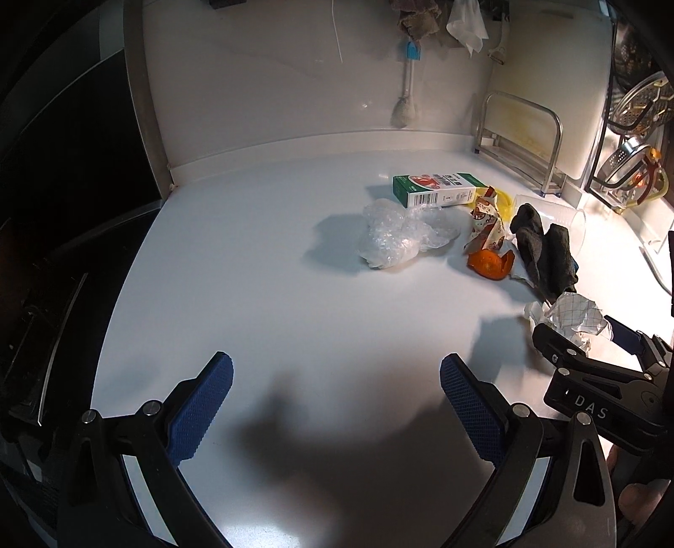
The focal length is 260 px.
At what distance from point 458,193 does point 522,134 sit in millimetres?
285

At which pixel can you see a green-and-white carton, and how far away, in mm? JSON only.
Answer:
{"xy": [438, 189], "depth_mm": 282}

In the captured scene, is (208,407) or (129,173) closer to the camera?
(208,407)

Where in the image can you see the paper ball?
[566,313]

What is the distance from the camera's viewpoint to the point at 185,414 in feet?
0.211

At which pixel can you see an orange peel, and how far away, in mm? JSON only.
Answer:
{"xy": [490, 263], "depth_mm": 204}

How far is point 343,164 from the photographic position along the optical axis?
0.408 meters

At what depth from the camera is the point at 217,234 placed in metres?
0.276

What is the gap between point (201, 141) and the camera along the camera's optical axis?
1.210 ft

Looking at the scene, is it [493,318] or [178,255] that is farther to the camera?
[178,255]

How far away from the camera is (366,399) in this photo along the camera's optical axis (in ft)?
0.484

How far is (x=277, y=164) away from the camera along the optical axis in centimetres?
42.7

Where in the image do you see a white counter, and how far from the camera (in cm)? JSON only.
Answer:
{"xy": [260, 295], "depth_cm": 20.9}

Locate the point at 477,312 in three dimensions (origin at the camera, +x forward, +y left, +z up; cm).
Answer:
(19.0, -11.5, -2.5)

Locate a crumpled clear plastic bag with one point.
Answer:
(395,233)

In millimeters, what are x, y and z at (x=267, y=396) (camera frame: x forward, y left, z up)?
(150, 44, -73)

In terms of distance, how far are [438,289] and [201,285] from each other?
0.703 feet

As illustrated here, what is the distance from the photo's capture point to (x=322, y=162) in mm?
418

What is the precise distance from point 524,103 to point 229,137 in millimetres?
562

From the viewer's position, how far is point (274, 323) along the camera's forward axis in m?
0.190

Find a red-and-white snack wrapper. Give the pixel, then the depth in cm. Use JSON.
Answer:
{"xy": [486, 225], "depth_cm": 20.0}

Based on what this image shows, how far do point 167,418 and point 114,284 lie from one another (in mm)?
274

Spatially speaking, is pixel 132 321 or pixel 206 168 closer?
pixel 132 321
